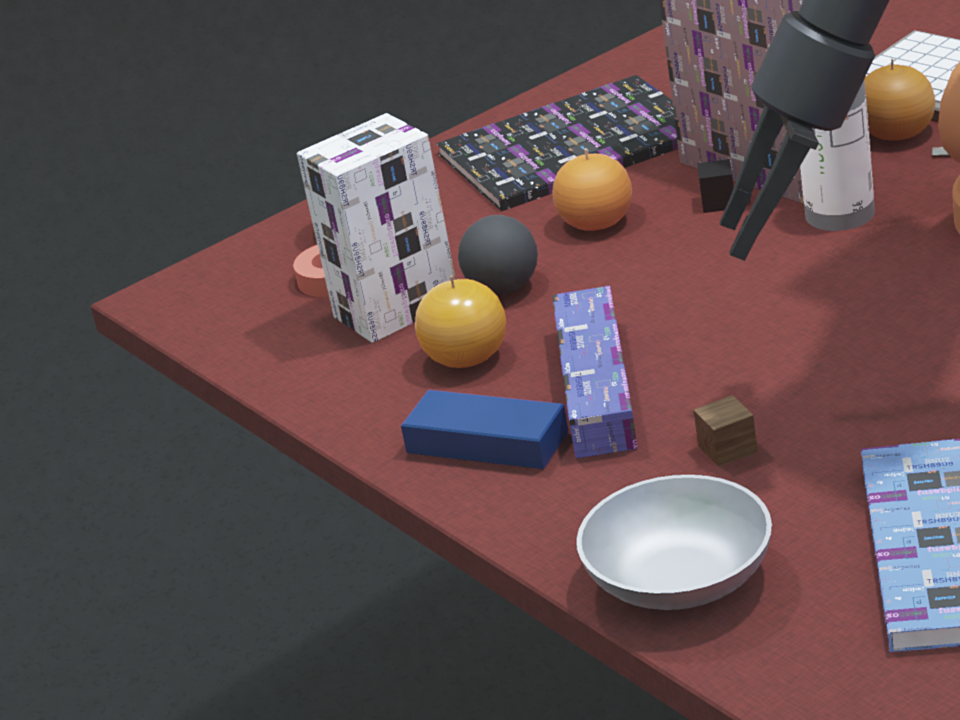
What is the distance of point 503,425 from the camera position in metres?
1.659

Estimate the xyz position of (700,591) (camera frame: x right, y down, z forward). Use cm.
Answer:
(14.1, 14.8, 144.5)

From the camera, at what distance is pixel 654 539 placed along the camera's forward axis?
5.073 ft

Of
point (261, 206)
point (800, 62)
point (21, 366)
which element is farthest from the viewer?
point (261, 206)

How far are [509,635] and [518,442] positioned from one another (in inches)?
38.08

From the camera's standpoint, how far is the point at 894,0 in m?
2.249

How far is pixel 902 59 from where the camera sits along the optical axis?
6.874 feet

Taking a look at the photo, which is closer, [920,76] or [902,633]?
[902,633]

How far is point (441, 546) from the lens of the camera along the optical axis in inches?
63.72

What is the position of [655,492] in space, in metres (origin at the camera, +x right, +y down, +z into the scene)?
(0.121, 0.091, 1.554)

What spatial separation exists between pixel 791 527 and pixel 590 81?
77.1cm

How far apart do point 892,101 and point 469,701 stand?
0.886 metres

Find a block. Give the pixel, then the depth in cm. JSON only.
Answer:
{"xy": [715, 184], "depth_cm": 192.5}

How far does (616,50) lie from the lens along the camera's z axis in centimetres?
225.4

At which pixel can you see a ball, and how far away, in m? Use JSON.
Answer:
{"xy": [498, 253], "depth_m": 1.834}

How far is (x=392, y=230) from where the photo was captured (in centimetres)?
181.3

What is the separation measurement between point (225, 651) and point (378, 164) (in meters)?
1.012

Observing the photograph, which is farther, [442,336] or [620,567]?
[442,336]

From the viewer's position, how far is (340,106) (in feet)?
12.724
